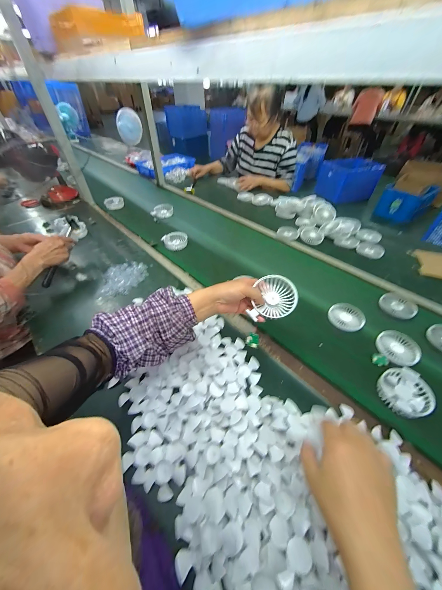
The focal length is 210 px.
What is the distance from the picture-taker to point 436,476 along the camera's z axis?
35.7cm

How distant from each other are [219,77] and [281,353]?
52.8cm

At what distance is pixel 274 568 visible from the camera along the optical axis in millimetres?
272

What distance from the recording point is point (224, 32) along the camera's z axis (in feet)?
0.92

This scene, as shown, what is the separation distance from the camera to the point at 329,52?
0.698ft

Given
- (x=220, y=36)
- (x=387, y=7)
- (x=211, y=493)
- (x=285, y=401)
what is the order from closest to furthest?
(x=387, y=7), (x=220, y=36), (x=211, y=493), (x=285, y=401)

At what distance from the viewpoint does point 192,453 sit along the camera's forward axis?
1.217 ft

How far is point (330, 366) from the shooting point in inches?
19.65

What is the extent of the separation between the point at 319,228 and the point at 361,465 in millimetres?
903

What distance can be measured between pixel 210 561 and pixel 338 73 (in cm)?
60.7

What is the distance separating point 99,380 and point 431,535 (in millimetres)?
510

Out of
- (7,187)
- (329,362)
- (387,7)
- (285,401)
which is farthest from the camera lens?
(7,187)

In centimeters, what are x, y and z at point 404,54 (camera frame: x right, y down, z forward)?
(15.7, -20.5, 18.2)

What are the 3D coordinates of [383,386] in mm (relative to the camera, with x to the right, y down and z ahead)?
(346, 194, 454)

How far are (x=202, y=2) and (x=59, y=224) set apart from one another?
3.314ft

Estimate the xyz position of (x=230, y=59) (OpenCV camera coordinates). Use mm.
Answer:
(13, -318, 287)

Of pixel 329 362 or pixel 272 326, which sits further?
pixel 272 326

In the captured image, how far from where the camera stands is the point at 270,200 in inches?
45.39

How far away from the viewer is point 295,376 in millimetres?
474

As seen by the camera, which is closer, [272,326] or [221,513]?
[221,513]

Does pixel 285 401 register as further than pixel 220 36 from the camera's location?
Yes

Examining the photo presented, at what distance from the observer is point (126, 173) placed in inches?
65.73

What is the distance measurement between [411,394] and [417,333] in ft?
0.73
